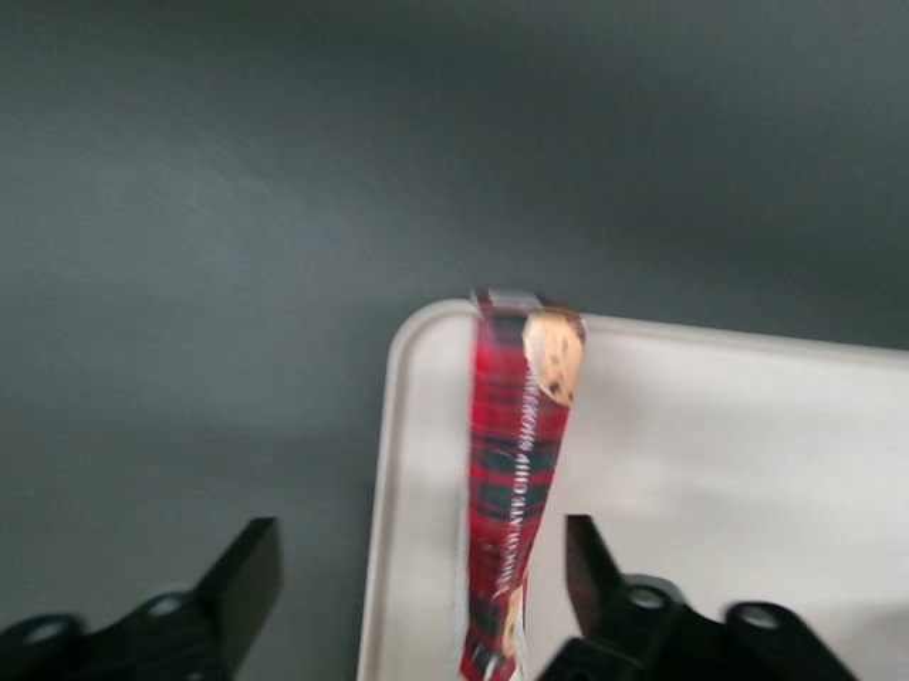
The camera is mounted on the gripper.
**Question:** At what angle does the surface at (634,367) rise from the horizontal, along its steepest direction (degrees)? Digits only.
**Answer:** 1

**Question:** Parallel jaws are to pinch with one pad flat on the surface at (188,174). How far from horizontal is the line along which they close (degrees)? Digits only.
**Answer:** 90

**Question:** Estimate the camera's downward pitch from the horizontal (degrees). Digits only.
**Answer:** 85

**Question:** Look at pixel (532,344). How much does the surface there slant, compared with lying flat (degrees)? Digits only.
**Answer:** 5

